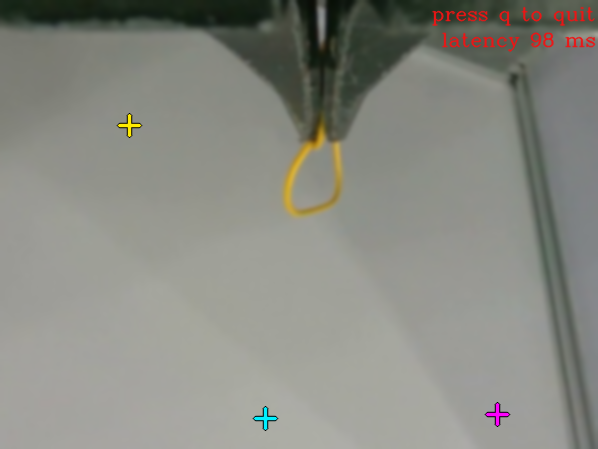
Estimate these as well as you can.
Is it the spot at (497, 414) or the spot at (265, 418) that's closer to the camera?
spot at (265, 418)
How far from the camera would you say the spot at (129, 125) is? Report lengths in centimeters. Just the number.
71.9
